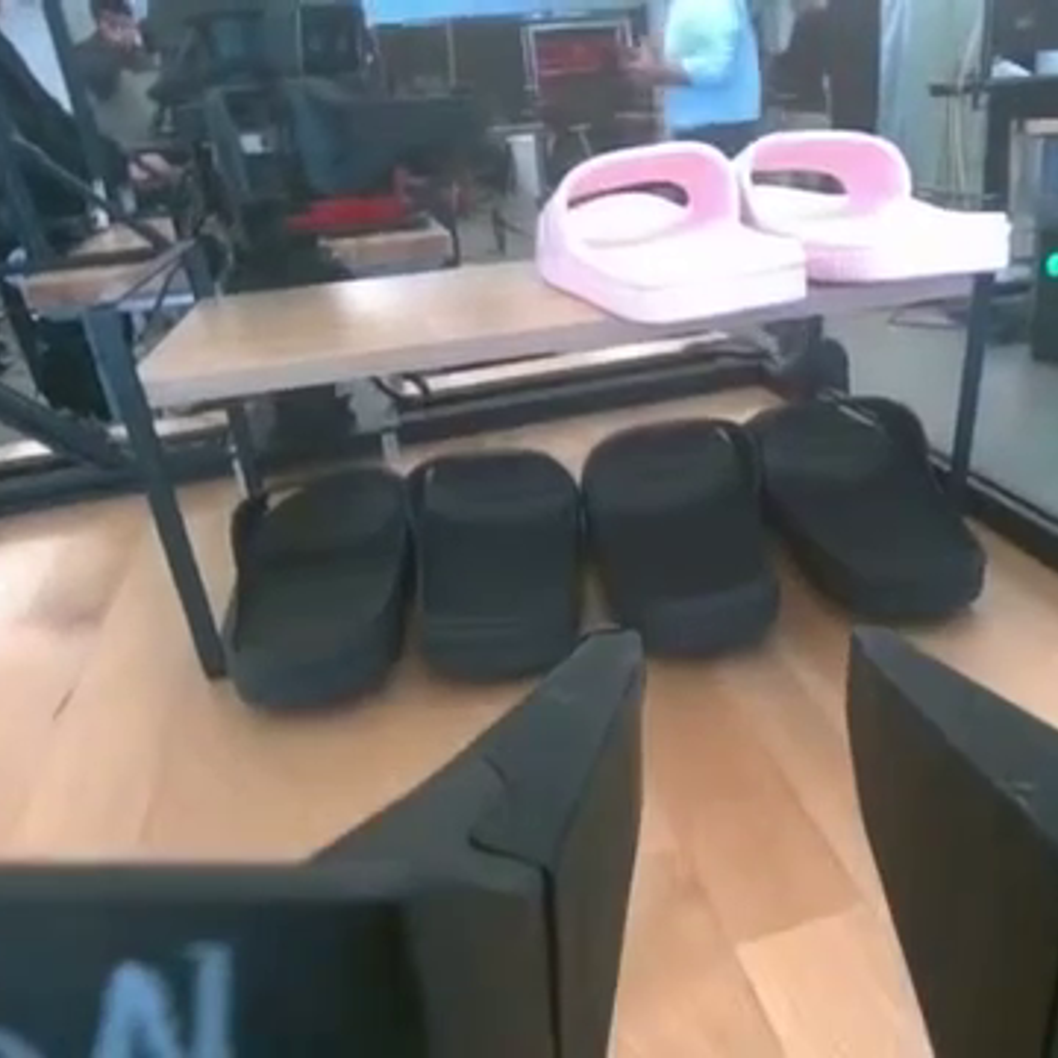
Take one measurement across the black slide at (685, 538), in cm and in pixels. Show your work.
Actual size ≈ 8.7 cm
Edges: (595, 554), (763, 526)
Size in the image = sqrt((763 - 595)^2 + (554 - 526)^2) = 170 px
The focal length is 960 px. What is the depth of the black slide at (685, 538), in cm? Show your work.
Distance from the camera = focal length * actual size / size in the image = 960 * 8.7 / 170 = 49.1 cm
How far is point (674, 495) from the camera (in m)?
0.528
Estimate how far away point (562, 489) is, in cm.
54.9
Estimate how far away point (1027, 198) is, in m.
3.749
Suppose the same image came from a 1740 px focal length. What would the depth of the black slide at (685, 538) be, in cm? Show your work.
Distance from the camera = focal length * actual size / size in the image = 1740 * 8.7 / 170 = 89.0 cm
